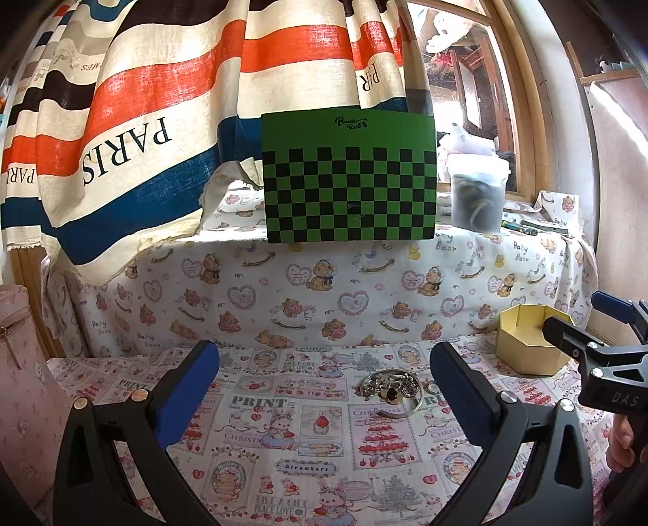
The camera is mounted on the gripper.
[request] How far off is the striped curtain at [142, 121] from whoever took this picture? Roughly is fine.
[reply] 195 mm
[request] Depth reading at the lidded plastic tub? Roughly is fine.
[reply] 263 mm
[request] Give a pixel on the green checkered box, and its distance along the optical axis in millimeters.
[reply] [350, 178], 221 mm
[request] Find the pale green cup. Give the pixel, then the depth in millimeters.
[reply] There isn't a pale green cup in this view.
